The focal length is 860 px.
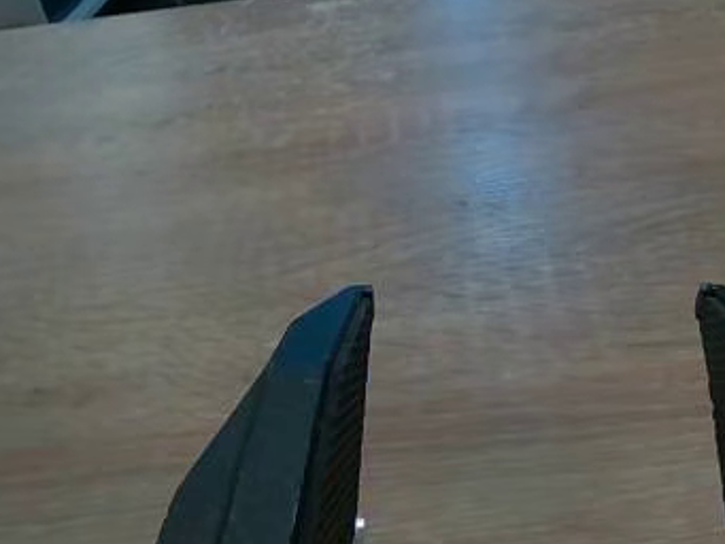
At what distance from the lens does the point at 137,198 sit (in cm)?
37.4

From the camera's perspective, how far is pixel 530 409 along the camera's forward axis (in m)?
0.233

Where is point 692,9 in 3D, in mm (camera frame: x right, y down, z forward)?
(178, -142, 449)

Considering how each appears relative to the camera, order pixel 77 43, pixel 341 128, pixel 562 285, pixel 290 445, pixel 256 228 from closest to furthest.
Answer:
pixel 290 445 → pixel 562 285 → pixel 256 228 → pixel 341 128 → pixel 77 43

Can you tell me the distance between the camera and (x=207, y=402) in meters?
0.260

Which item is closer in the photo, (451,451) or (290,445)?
(290,445)

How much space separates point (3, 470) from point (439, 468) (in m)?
0.121

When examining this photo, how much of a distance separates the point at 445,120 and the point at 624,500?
221 mm

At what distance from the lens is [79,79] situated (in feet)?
1.648

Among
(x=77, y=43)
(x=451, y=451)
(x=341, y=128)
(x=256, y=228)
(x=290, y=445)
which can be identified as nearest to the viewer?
(x=290, y=445)

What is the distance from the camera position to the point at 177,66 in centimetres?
49.5

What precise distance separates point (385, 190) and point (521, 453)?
0.148 meters

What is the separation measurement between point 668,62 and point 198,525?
383 millimetres

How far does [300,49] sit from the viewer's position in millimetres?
488

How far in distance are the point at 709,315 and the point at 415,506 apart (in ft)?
0.416

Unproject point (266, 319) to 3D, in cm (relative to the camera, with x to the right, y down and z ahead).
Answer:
(-3.1, 1.5, 28.8)

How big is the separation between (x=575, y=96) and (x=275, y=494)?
1.126ft

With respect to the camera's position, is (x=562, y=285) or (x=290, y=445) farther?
(x=562, y=285)

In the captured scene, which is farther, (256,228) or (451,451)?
(256,228)

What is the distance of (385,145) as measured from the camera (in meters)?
0.375

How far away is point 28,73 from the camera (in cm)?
52.6

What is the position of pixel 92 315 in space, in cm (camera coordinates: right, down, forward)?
(-9.2, 1.4, 30.7)

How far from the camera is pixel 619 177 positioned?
0.322 metres
